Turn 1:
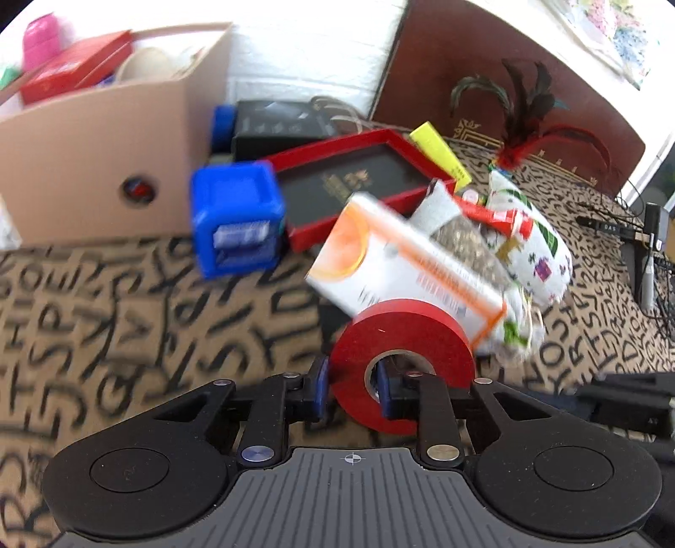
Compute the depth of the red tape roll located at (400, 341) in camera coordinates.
14.0 cm

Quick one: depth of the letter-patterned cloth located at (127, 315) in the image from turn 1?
16.3 cm

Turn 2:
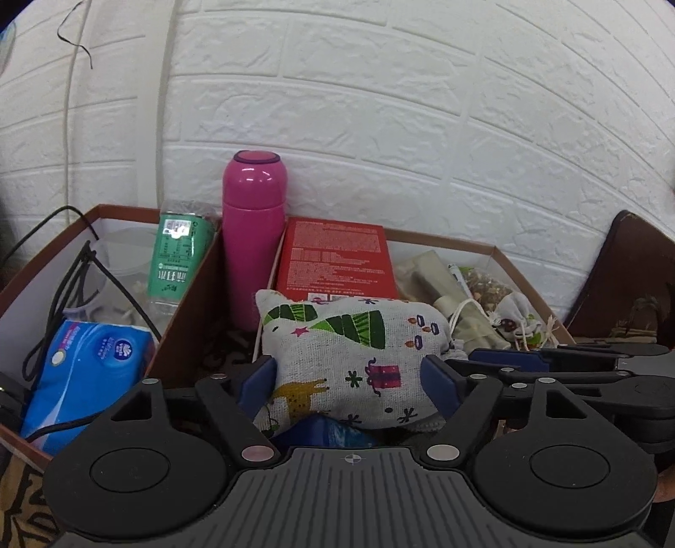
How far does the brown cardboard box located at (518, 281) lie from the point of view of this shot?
32.5 cm

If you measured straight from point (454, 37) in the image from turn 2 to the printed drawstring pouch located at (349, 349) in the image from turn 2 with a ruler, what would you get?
32.5 cm

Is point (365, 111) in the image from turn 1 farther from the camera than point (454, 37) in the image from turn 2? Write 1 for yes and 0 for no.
1

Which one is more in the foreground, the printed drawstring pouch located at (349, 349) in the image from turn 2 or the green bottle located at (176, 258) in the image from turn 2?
The printed drawstring pouch

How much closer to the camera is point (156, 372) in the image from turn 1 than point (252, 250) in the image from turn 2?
14.2 cm

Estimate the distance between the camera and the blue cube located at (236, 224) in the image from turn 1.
17.0 cm

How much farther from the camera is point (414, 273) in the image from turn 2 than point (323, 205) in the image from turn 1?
6.6 cm

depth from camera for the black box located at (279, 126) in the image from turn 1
26.2 cm

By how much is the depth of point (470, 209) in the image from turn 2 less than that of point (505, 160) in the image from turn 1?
5.5 cm

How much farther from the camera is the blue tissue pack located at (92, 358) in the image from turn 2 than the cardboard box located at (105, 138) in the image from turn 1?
5.3 cm

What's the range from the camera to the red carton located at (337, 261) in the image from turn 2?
27.8 cm

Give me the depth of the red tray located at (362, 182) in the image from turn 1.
25.0 cm

